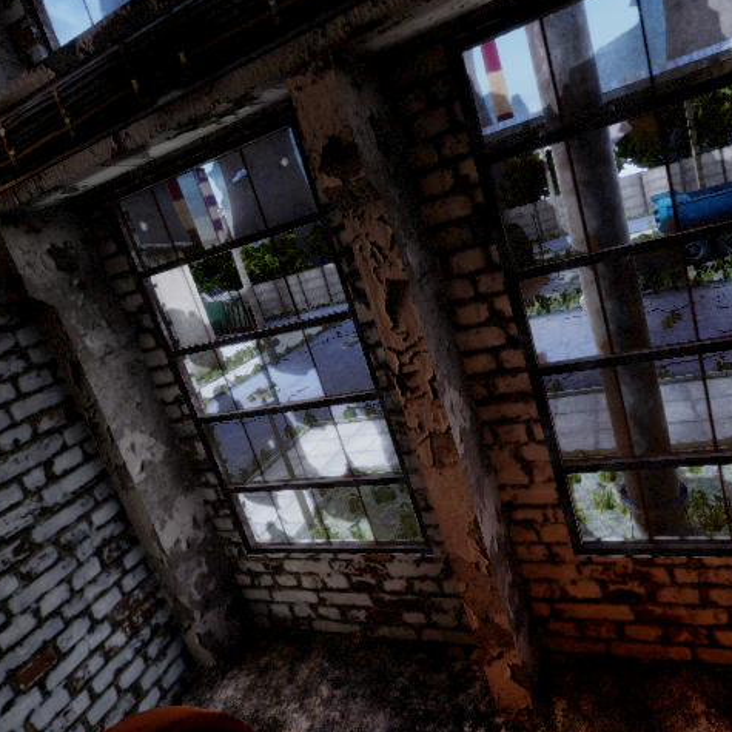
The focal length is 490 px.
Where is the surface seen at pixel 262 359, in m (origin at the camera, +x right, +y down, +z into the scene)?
(-6.29, -0.51, 31.24)

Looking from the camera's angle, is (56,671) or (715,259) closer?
(56,671)

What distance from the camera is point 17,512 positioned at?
5.77 metres

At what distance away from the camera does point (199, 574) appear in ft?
23.6

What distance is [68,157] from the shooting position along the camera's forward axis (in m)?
4.85

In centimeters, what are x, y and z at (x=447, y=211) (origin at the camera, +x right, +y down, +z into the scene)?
(77, -144, 443)

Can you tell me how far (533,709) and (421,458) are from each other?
9.54 ft

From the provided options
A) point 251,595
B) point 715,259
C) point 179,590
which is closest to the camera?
point 179,590

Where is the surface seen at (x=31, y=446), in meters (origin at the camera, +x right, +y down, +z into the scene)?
(-3.74, 0.87, 5.95)

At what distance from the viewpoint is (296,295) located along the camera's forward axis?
48.7 meters

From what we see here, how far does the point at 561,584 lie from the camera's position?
542 cm

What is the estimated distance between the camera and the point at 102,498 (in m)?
6.58

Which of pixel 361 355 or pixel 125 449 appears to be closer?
pixel 125 449

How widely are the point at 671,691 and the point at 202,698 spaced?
5.74 meters

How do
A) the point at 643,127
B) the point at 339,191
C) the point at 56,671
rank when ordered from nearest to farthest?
1. the point at 339,191
2. the point at 56,671
3. the point at 643,127

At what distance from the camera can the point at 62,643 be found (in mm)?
6021

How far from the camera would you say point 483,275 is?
178 inches

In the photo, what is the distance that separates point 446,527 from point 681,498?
119 inches

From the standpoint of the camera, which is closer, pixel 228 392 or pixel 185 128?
pixel 185 128

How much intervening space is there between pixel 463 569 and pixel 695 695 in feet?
8.56

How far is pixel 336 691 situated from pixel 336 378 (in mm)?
15756

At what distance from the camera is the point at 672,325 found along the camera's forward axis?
15057 millimetres

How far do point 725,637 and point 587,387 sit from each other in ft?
28.6
